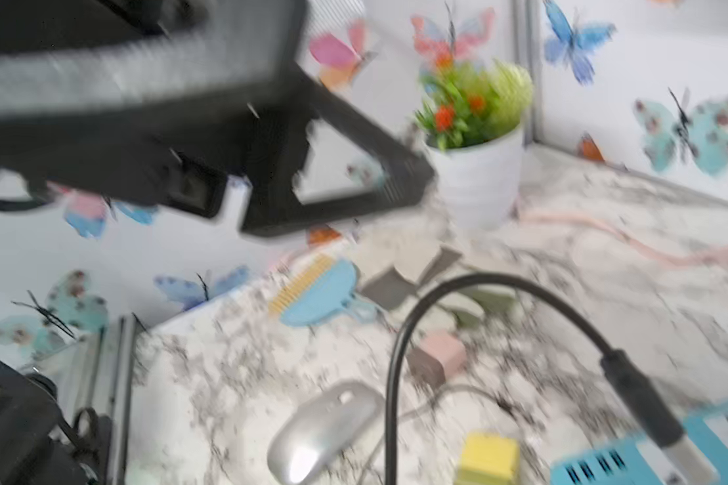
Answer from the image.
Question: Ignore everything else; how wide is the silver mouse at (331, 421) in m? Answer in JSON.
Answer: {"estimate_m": 0.055}

